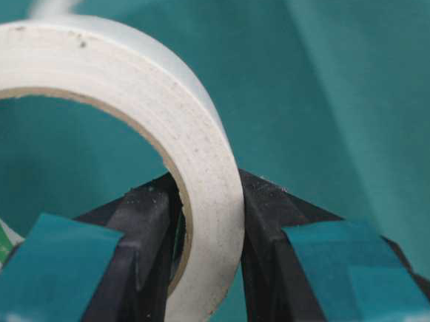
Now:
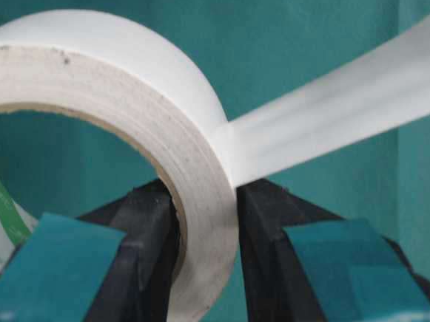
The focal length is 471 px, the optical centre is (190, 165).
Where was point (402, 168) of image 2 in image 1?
[323, 150]
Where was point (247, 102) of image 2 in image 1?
hidden
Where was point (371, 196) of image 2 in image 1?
[304, 187]
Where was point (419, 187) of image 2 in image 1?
[347, 162]
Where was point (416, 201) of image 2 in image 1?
[349, 176]
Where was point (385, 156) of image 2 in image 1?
[303, 146]
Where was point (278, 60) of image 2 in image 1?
hidden
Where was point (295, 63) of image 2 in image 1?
hidden
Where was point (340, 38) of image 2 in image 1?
[218, 57]
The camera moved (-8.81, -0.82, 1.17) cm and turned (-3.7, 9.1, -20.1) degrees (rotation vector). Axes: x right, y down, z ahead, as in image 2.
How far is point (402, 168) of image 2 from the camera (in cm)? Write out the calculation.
Same point in image 1: (323, 150)
Lens distortion: small
Without the rotation = (323, 150) rotated by (3.7, -9.1, 20.1) degrees = (249, 154)
Disparity in x = 249 - 402 = -153 px
Pixels from centre = 249 - 190 = 59 px
Depth = (focal length × move right - pixels from centre × move ahead) / disparity = (471 × (-8.81) - 59 × 1.17) / (-153) = (-4149.51 - 69.03) / (-153) = -4218.54 / (-153) = 27.6 cm
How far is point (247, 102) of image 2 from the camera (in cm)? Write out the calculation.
Same point in image 1: hidden, so can't triangulate
Estimated depth ≈ 27.4 cm
